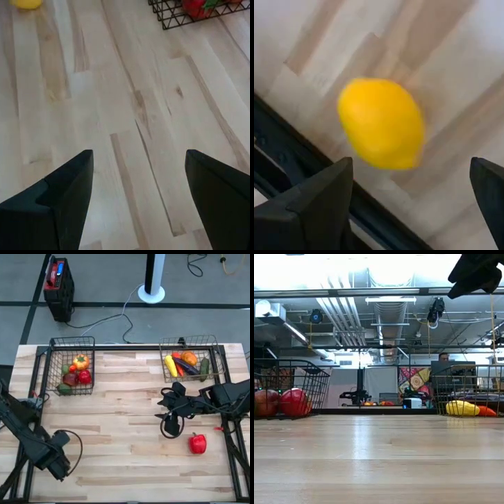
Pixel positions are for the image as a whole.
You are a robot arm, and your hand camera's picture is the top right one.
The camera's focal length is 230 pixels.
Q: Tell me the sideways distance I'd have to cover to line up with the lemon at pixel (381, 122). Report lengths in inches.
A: 0.7 inches to the left
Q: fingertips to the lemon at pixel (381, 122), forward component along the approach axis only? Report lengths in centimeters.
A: 3.6 centimeters
